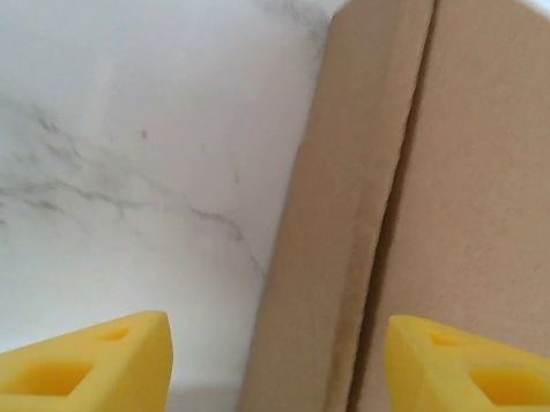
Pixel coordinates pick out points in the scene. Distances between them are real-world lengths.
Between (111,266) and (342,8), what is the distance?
11.2 cm

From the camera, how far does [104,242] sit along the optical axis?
131 millimetres

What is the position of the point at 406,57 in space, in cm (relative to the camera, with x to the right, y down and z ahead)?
(3.3, -3.7, 11.2)

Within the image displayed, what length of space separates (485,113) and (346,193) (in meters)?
0.04

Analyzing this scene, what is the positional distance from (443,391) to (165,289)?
0.301ft

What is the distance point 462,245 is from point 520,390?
53mm

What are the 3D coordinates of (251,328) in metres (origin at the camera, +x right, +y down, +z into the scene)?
(-0.008, 0.040, 0.147)

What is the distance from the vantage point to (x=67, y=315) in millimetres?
126

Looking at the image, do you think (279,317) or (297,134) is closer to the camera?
(279,317)

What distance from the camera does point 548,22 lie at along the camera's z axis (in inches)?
5.17

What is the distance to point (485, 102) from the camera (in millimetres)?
122

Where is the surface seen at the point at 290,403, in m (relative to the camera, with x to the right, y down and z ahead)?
(0.004, 0.050, 0.116)

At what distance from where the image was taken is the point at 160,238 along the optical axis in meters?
0.14

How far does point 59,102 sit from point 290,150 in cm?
7.3

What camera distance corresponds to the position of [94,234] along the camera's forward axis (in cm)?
13.0

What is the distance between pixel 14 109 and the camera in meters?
0.12

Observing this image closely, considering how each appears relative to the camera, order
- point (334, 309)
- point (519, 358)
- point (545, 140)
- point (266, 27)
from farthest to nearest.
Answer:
point (266, 27) > point (545, 140) > point (334, 309) > point (519, 358)

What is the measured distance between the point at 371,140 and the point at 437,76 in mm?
25

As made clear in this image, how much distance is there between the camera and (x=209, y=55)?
144mm

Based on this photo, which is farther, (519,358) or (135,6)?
(135,6)

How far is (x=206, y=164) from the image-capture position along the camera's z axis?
0.14 meters

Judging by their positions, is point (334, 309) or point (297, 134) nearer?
point (334, 309)

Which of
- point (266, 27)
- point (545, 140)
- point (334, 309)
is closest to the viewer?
point (334, 309)
